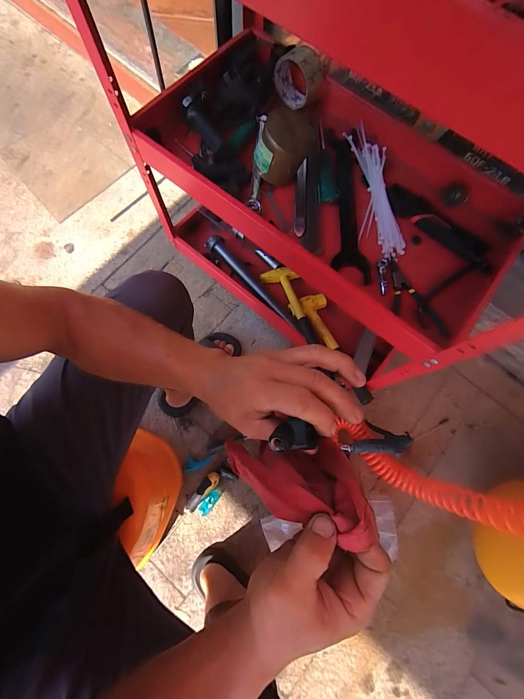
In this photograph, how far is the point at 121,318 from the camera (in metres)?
0.34

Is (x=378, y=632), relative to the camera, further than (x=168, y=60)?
No

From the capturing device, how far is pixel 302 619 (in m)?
0.20

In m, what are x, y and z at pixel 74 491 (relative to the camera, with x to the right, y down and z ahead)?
(-0.251, 0.190, 0.403)

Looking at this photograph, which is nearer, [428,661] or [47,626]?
[47,626]

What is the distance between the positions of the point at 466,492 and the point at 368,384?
310 mm

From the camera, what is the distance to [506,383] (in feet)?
2.74

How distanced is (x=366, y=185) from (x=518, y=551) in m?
0.78

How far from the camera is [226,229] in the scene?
2.662 feet

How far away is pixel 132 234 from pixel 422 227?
2.551 feet

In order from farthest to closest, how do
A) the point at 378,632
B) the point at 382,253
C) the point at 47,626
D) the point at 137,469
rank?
the point at 378,632
the point at 137,469
the point at 382,253
the point at 47,626

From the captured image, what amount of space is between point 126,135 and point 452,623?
1.19m

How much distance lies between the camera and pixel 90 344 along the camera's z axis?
31.9 cm

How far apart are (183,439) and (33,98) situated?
123.3cm

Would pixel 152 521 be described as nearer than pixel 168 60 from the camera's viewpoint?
Yes

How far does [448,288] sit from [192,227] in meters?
0.70

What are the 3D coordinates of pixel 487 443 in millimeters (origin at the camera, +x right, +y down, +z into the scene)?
(587, 246, 788)

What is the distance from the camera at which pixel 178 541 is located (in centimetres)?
70.9

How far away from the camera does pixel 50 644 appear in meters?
0.31

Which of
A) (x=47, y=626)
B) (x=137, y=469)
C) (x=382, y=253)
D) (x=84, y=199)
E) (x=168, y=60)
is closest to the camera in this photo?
(x=47, y=626)

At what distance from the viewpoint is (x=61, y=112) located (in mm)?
1013

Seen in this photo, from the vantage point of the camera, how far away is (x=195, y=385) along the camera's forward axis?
0.29m

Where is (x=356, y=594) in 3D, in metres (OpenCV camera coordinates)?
(0.065, 0.168, 0.208)
